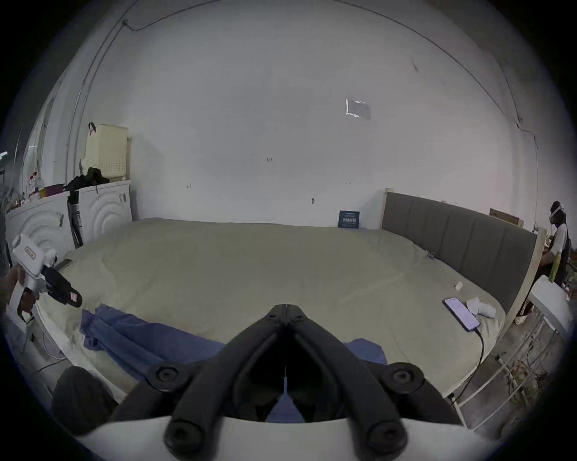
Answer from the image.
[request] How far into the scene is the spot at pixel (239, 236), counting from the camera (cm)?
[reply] 92.6 cm
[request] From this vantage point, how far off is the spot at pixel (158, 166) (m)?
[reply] 1.114 m
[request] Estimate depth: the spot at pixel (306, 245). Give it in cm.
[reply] 86.0 cm
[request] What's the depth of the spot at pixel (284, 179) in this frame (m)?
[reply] 1.222 m
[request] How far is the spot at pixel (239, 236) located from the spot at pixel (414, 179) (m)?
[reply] 1.560 m
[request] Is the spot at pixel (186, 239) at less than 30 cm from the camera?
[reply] no
